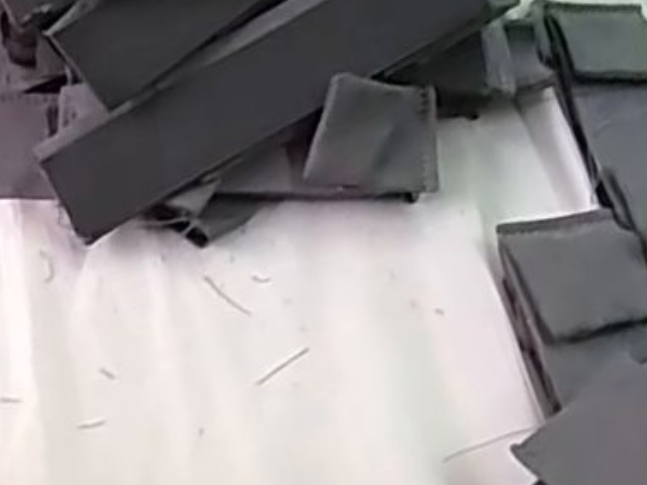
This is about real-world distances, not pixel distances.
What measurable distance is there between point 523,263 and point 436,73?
0.087 m

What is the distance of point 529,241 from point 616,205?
4.4 centimetres

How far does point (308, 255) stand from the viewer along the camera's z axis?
1.309 ft

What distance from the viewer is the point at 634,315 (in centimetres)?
37.5

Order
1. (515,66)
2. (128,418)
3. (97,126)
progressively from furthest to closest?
1. (515,66)
2. (97,126)
3. (128,418)

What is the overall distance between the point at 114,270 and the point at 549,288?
162 mm

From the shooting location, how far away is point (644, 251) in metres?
0.387

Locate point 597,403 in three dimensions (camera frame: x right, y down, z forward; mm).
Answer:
(86, 50, 332)

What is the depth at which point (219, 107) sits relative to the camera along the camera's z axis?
15.20 inches

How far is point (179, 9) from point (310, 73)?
56 mm

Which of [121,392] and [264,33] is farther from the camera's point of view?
[264,33]

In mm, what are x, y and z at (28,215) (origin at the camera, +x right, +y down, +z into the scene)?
(-117, -10, 394)

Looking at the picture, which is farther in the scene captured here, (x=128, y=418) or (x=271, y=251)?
(x=271, y=251)

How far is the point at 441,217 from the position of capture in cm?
41.1

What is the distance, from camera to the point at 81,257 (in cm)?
38.3

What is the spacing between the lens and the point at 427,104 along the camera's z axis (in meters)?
0.413

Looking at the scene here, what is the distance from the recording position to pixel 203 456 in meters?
0.346

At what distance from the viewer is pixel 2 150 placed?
1.297ft

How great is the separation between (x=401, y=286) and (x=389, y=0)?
11.2 cm

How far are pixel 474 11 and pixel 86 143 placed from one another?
0.161 meters

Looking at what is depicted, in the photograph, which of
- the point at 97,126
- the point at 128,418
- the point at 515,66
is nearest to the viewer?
the point at 128,418

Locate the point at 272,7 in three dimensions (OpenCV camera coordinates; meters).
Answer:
(-0.020, -0.093, 0.398)

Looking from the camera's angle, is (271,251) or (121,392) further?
(271,251)
